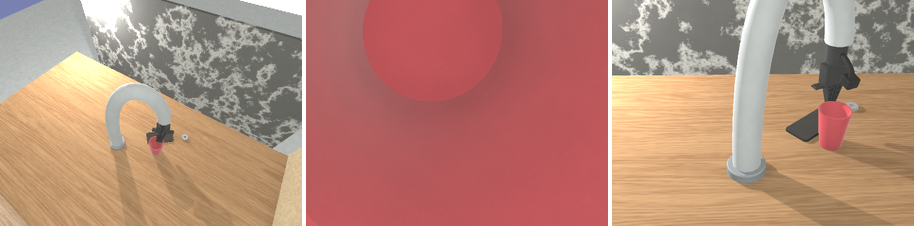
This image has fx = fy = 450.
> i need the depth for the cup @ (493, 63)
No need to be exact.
around 17 cm
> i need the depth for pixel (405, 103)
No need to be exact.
around 16 cm
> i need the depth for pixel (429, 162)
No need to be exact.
around 12 cm
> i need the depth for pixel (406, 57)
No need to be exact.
around 16 cm
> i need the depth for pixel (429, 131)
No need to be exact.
around 14 cm
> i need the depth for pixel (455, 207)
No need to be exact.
around 10 cm
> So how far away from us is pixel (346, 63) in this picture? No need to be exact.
around 13 cm
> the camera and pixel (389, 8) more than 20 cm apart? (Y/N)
N
